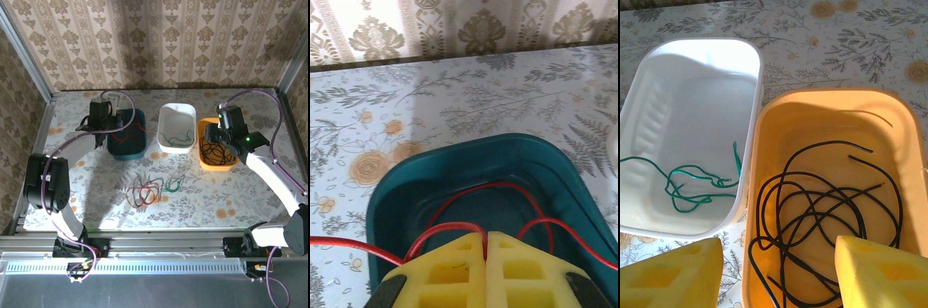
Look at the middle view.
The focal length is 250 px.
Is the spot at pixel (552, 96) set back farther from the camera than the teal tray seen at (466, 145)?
Yes

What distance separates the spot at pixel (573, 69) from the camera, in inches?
Maybe 13.7 in.

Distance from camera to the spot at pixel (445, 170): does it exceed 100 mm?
Yes

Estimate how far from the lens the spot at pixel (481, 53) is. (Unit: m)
0.375 m, roughly.

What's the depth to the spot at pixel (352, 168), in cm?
Roughly 26.9 cm.

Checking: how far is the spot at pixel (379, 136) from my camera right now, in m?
That's 0.289 m.

